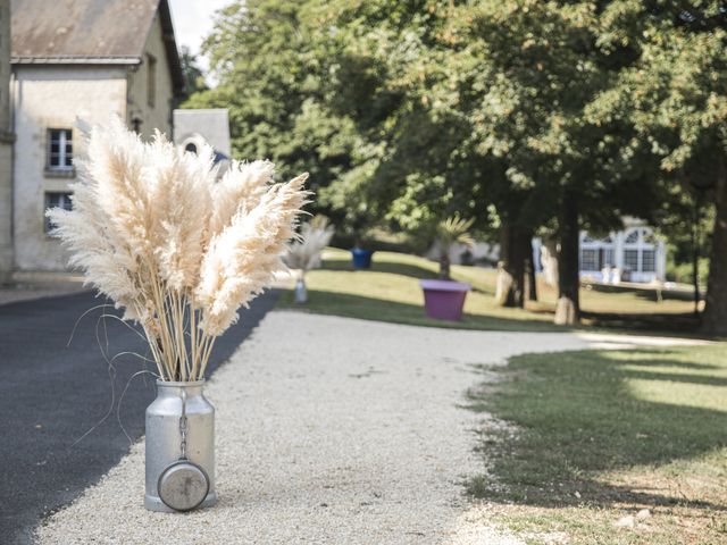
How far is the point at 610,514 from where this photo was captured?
4984 millimetres

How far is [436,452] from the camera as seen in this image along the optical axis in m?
6.70

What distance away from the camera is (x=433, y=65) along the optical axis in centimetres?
2005

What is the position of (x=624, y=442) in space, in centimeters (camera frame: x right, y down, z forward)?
(195, 127, 736)

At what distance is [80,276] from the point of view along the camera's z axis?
93.3ft

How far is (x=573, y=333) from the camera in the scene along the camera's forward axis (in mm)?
20547

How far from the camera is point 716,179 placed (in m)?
23.2

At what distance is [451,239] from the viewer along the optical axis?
25953 mm

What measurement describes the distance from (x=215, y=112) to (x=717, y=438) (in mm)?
31997

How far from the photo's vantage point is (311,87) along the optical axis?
39500 millimetres

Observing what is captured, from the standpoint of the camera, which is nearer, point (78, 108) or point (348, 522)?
point (348, 522)

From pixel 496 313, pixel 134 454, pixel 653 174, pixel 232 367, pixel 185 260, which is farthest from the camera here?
pixel 496 313

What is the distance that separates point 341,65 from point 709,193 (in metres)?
9.42

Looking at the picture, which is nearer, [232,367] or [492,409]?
[492,409]

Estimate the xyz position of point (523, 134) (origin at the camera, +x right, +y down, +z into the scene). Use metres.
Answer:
(3.08, -2.66, 18.98)

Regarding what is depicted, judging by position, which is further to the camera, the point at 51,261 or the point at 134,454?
the point at 51,261

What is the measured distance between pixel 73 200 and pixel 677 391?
8090 millimetres

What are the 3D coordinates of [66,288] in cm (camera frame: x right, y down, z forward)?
(-712, 39, 2361)

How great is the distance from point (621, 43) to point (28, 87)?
18.1 m

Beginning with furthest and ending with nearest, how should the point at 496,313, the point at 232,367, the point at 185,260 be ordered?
the point at 496,313
the point at 232,367
the point at 185,260

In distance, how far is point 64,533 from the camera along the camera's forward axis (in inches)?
171

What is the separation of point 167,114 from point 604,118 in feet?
65.7

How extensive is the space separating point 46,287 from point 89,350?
12.7 meters
